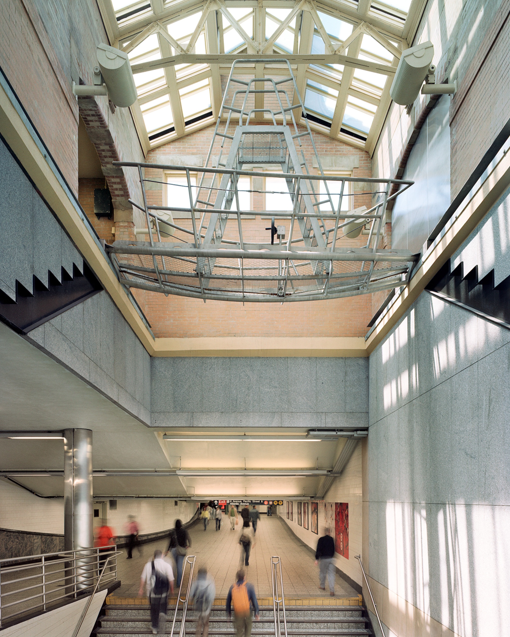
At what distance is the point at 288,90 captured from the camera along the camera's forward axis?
14260 mm

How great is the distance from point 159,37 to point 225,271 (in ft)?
16.9

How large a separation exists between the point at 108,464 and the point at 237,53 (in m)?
12.0

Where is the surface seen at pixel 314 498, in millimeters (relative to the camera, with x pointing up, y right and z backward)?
(-6614, 2177, -19484)

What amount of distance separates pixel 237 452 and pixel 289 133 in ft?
34.0

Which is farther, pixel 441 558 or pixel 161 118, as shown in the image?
pixel 161 118

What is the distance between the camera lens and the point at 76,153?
7.88 meters

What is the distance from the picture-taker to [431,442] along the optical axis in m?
7.28

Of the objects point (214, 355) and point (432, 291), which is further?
point (214, 355)

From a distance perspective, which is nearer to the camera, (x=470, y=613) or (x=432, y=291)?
(x=470, y=613)

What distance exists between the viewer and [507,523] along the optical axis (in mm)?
4759

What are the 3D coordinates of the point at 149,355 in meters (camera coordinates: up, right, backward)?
(-0.91, -2.55, -12.88)

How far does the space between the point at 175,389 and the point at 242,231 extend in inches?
179

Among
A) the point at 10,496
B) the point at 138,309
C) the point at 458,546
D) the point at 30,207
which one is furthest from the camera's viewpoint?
the point at 10,496

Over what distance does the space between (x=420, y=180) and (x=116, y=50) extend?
5.53 metres

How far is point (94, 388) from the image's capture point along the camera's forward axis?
795 cm

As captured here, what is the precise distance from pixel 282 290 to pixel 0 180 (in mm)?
5286

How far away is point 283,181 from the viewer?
14408 mm

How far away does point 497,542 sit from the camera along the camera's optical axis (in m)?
4.97

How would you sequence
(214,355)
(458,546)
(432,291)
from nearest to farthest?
1. (458,546)
2. (432,291)
3. (214,355)

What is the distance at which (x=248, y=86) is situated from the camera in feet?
28.6

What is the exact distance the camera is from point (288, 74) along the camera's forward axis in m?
13.7

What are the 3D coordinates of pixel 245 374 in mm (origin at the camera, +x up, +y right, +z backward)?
(-1371, -237, -13023)
